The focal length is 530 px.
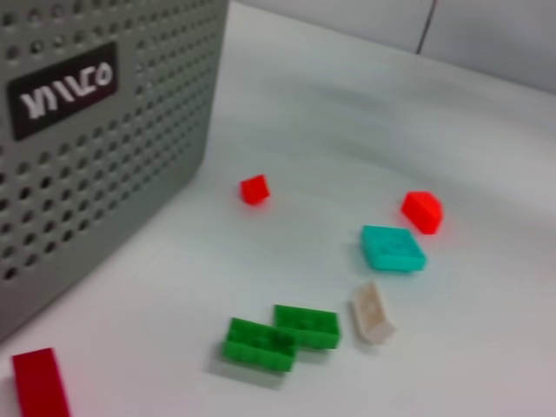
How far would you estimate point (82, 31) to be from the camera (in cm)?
19.1

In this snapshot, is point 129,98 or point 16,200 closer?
point 16,200

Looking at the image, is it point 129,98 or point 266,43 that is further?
point 266,43

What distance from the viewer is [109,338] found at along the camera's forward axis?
0.234 m

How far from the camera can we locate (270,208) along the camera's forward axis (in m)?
0.354

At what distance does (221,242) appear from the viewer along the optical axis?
12.20 inches

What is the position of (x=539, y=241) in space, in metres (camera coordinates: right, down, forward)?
(0.194, 0.021, 0.389)

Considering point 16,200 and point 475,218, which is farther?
point 475,218

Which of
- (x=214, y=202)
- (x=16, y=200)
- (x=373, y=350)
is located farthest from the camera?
(x=214, y=202)

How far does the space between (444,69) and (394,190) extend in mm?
432

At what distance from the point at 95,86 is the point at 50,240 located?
0.064m

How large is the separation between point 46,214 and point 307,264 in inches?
5.97

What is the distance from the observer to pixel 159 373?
0.224 meters

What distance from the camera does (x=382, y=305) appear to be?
0.874ft

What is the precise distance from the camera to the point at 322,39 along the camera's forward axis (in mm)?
781

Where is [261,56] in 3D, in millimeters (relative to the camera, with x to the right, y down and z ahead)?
(-14, -190, 646)

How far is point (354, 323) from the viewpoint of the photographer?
274mm

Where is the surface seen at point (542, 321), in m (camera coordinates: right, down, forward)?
(0.155, 0.063, 0.307)

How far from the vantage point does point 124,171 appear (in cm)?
25.1

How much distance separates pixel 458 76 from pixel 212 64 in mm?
530

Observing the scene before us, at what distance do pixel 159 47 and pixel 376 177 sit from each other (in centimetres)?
23.1

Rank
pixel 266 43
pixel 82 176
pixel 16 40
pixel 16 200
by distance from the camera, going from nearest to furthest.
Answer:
pixel 16 40, pixel 16 200, pixel 82 176, pixel 266 43

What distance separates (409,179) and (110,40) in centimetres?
28.9
